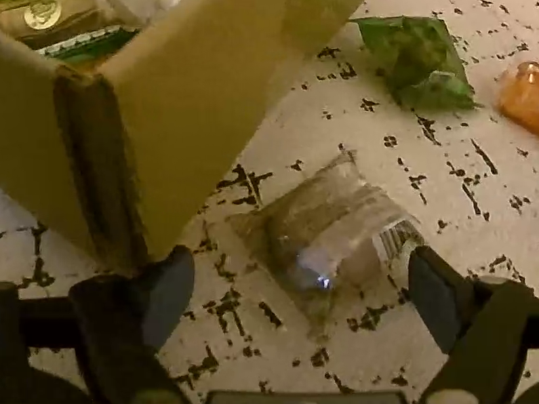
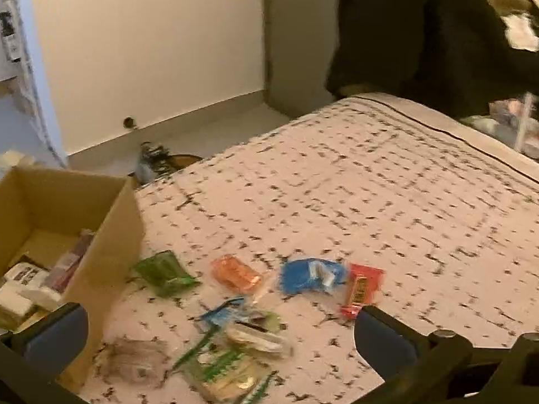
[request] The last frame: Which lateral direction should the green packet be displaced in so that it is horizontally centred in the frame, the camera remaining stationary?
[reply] Right.
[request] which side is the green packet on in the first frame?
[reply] Right.
